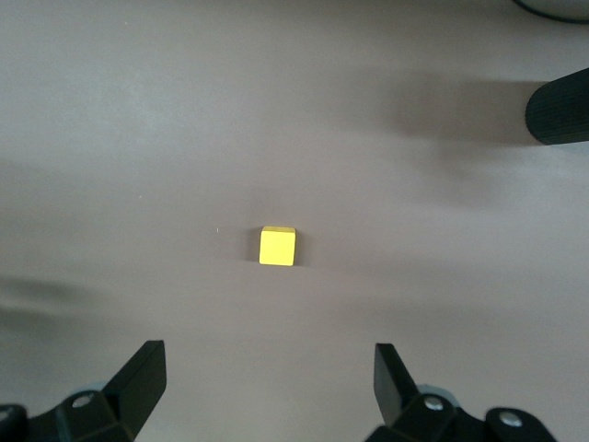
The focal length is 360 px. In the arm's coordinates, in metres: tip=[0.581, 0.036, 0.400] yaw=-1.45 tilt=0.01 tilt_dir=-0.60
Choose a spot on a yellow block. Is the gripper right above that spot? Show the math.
Yellow block: at (277, 239)
Where the gripper would land: (285, 236)
Offset right in the picture: about -0.012 m
Offset up in the picture: about -0.005 m
Picture right, in the arm's axes = (cos(yaw), sin(yaw)) = (cos(-1.45), sin(-1.45)) = (0.121, -0.993)
Picture up, in the arm's axes = (-sin(yaw), cos(yaw)) = (0.993, 0.121)
Move = offset right * picture right + offset up * picture up = -0.012 * (0.121, -0.993) + (-0.005) * (0.993, 0.121) = (-0.006, 0.011) m
Target = tip + move = (0.581, 0.036) + (-0.006, 0.011) = (0.575, 0.047) m
Length of the move = sqrt((-0.006)^2 + 0.011^2) = 0.013 m
Lined up (within 0.02 m)? 0.013 < 0.02, so yes
